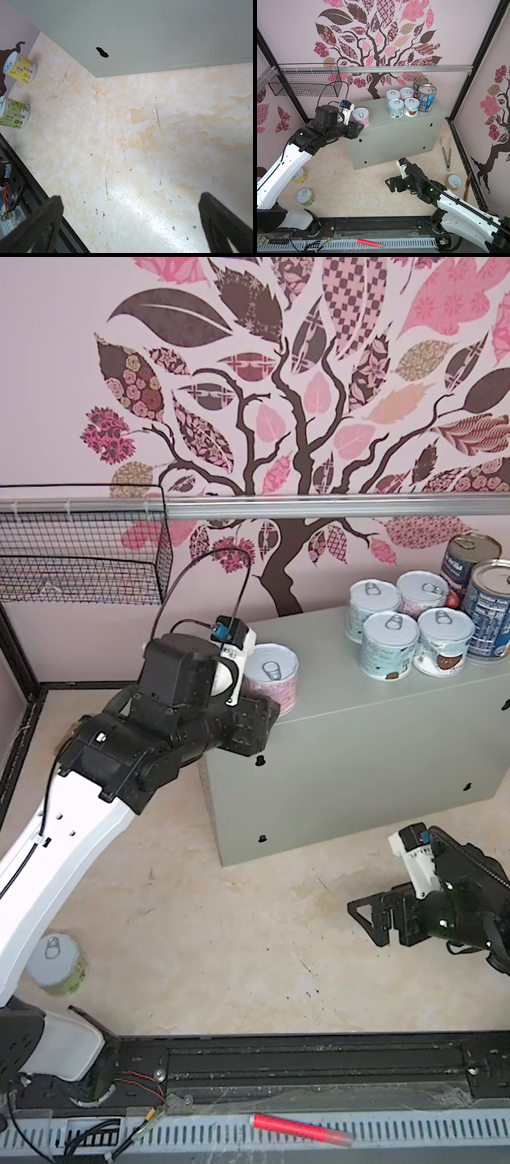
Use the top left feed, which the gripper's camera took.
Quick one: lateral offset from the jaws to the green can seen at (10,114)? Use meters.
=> Left 0.320 meters
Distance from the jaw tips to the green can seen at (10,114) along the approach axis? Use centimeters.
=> Roughly 29.1 centimeters
